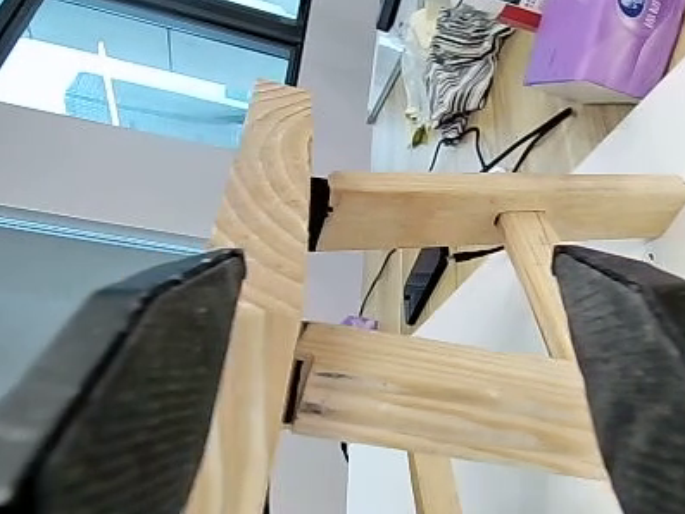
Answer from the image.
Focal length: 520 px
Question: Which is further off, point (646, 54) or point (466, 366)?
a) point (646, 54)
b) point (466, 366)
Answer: a

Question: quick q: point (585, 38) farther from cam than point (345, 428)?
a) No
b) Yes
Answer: b

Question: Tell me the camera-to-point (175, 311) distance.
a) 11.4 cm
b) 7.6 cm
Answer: b

